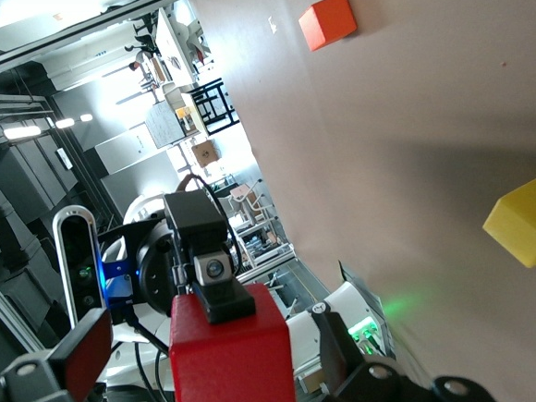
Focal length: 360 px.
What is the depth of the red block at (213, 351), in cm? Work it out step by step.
Real size ≈ 5.5 cm
Endpoints: (170, 356), (289, 344)
Size in the image = √((289 - 170)² + (356 - 344)²) = 120 px
Depth = focal length × real size / size in the image = 360 × 5.5 / 120 = 16.5 cm
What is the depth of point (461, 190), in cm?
41.0
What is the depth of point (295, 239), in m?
1.46
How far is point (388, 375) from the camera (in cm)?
10.2
